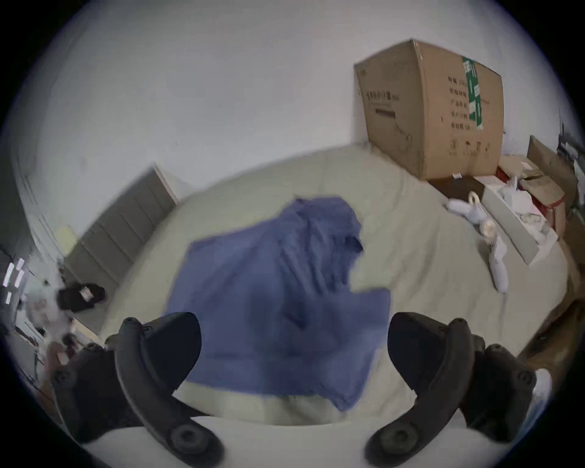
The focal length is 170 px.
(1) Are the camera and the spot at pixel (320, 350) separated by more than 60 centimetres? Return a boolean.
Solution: false
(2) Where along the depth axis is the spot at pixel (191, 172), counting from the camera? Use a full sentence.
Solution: The camera is separated from the spot at pixel (191, 172) by 110 centimetres.
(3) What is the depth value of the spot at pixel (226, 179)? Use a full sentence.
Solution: The depth of the spot at pixel (226, 179) is 112 centimetres.
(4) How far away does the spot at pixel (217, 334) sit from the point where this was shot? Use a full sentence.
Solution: The spot at pixel (217, 334) is at a depth of 31 centimetres.
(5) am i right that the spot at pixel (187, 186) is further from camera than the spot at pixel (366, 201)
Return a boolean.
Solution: true
